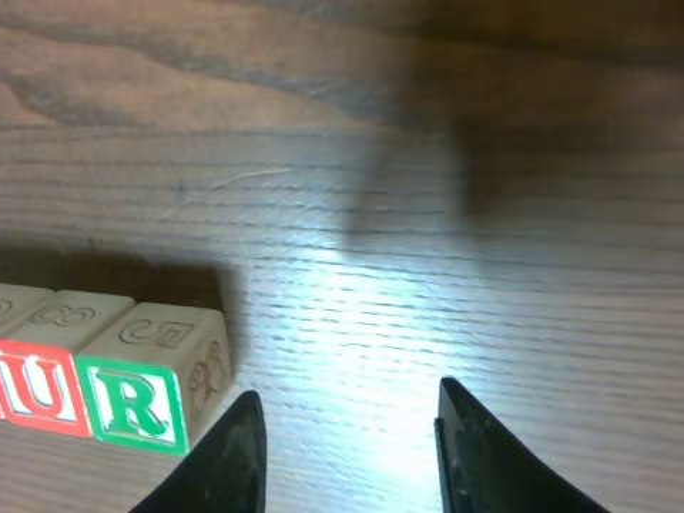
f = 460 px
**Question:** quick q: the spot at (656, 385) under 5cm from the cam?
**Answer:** nope

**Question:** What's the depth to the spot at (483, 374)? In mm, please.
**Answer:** around 132mm

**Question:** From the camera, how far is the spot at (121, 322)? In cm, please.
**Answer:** around 13.5cm

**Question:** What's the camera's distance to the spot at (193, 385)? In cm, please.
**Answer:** around 12.5cm

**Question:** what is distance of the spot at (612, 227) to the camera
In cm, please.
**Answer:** around 11.1cm

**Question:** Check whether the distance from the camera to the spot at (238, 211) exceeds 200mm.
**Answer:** nope

